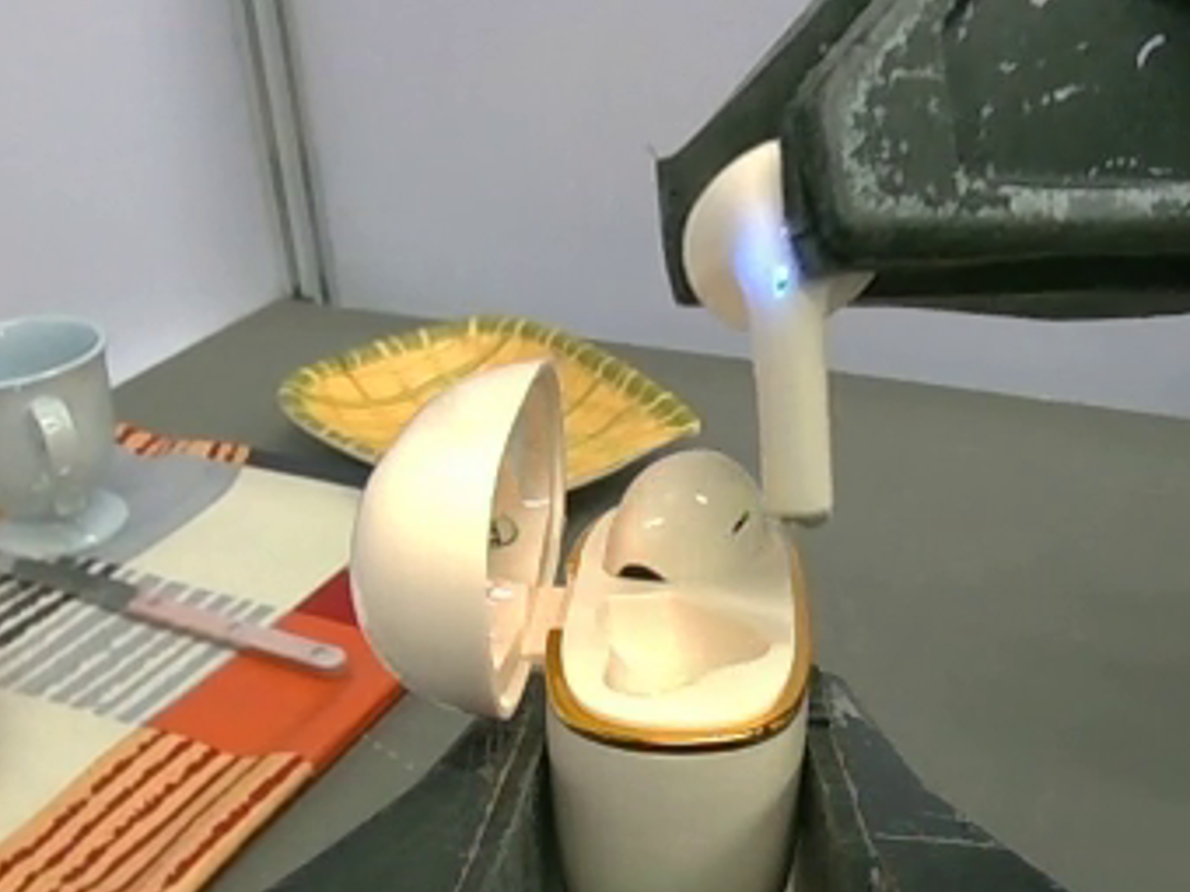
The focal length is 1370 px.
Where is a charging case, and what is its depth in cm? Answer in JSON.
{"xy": [670, 673], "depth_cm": 11.4}
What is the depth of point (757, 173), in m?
0.110
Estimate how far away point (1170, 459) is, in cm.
70.4
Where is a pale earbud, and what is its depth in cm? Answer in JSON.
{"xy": [687, 522], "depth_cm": 13.2}
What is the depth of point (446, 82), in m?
0.901
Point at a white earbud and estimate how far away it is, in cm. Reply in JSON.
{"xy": [740, 260], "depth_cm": 11.0}
